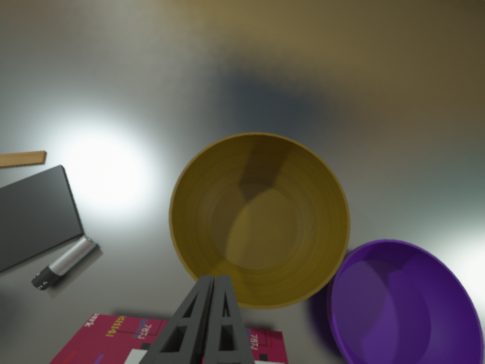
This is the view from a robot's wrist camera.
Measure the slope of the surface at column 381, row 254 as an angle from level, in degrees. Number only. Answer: 58
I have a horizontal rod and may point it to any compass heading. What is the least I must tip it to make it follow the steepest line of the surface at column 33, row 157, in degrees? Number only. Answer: 0
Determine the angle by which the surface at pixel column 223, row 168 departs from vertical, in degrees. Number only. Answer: 32
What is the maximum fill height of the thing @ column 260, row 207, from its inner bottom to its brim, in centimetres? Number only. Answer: 5.2
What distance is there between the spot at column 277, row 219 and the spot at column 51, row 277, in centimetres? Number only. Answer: 20.4
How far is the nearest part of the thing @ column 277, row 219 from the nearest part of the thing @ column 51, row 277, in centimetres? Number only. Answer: 8.6
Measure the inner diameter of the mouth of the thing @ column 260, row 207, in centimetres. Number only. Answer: 13.7
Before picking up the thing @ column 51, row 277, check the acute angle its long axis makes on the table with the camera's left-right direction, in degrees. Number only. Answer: 48
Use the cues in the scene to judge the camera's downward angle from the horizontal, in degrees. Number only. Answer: 66
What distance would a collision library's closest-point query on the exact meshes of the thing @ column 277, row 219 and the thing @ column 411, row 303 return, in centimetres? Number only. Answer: 0.9
